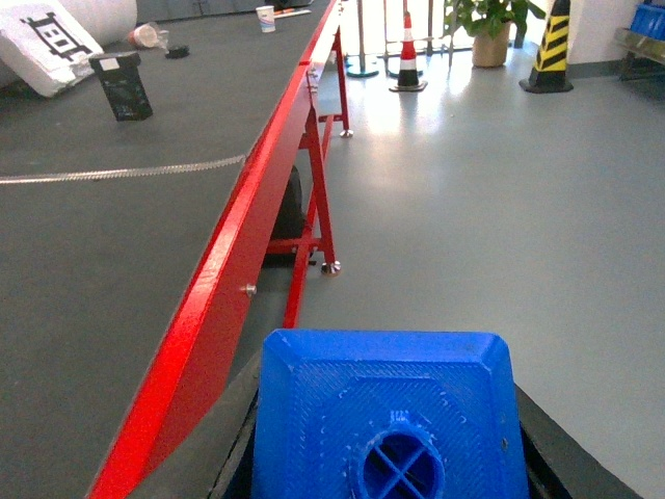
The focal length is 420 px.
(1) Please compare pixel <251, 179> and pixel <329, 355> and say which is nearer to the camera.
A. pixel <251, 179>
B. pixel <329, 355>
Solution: B
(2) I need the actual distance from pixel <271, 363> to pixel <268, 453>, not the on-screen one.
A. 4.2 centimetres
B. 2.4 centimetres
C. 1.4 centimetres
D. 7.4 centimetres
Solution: C
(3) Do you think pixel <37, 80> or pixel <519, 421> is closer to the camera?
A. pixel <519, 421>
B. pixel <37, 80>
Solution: A
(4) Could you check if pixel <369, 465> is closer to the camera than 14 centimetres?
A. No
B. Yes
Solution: B
